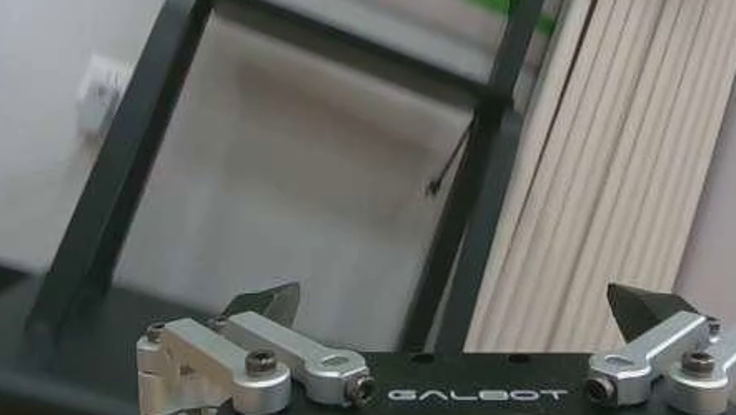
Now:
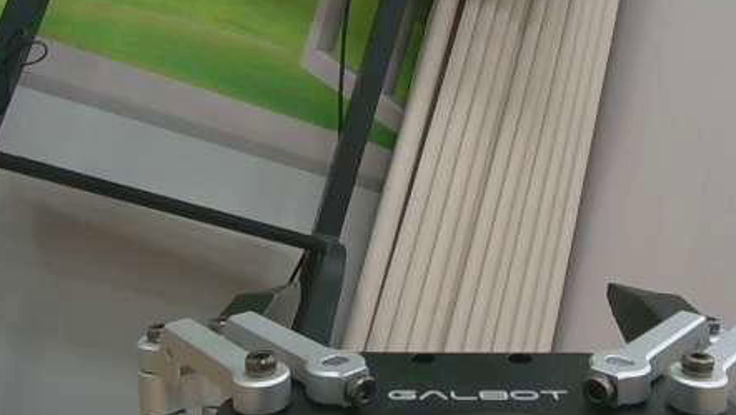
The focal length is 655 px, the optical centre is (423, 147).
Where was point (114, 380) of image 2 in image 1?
[299, 221]
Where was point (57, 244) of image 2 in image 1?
[257, 97]
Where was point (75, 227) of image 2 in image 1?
[272, 83]
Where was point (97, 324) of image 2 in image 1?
[287, 170]
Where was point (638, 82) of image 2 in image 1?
out of view
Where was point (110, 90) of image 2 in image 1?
out of view
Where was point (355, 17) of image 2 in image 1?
out of view
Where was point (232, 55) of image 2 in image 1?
out of view
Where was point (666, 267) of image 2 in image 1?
out of view
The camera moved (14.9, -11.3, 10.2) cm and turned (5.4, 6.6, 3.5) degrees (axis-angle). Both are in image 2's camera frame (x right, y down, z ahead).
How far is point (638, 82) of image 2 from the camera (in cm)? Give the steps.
Same point in image 1: out of view, so can't triangulate
Estimated depth ≈ 120.5 cm
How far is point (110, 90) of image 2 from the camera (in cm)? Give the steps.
Same point in image 1: out of view, so can't triangulate
Estimated depth ≈ 107.4 cm
